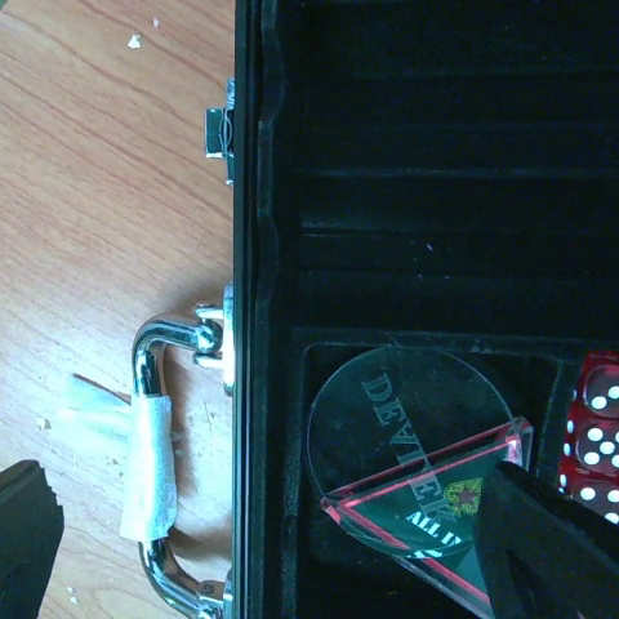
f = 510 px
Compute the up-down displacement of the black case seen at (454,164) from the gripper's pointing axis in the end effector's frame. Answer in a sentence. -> In the gripper's frame, the black case seen at (454,164) sits relative to its pointing line, up or down, at 4.9 centimeters up.
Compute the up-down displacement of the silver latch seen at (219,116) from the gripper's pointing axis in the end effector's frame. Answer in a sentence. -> In the gripper's frame, the silver latch seen at (219,116) sits relative to its pointing line, up or down, at 6.0 centimeters up.
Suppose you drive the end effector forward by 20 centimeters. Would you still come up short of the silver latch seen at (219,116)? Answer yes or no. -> no
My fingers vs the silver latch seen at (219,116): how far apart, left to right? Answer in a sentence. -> The side offset from the fingertips to the silver latch seen at (219,116) works out to 1.2 centimeters left.
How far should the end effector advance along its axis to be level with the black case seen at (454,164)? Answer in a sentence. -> Looking down the gripper's axis, the fingertips are behind the black case seen at (454,164) by 6.4 centimeters.
